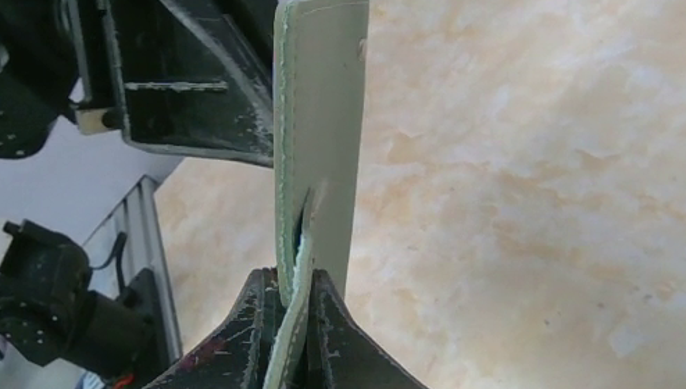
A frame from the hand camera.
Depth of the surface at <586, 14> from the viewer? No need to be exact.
approx. 39 cm
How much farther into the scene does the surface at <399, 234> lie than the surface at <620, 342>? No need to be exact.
approx. 13 cm
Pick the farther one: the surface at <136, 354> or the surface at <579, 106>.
the surface at <136, 354>
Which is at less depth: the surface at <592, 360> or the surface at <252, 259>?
the surface at <592, 360>
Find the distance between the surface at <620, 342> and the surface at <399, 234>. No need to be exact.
approx. 16 cm
